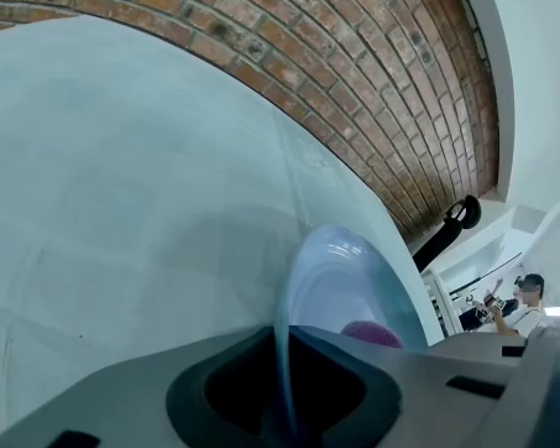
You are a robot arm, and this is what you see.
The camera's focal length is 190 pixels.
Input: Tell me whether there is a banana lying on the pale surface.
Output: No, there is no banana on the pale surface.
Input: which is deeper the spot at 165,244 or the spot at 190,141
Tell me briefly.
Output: The spot at 190,141 is the more distant one.
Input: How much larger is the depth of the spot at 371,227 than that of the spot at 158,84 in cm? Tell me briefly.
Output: I'd say 22 cm.
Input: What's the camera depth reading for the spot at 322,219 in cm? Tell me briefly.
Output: The camera is 25 cm from the spot at 322,219.
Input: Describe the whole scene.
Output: A gripper is holding a pale, shiny dish upright by its edge above a light-coloured surface, with something purple partly visible near it. A brick wall curves across the top of the wide-angle view. At the right, a person wearing a dark cap is in a bright white area in the background.
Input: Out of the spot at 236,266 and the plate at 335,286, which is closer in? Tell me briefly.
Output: The spot at 236,266 is closest.
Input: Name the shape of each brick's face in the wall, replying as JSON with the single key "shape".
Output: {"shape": "rectangle"}
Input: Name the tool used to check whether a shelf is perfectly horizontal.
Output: A spirit level
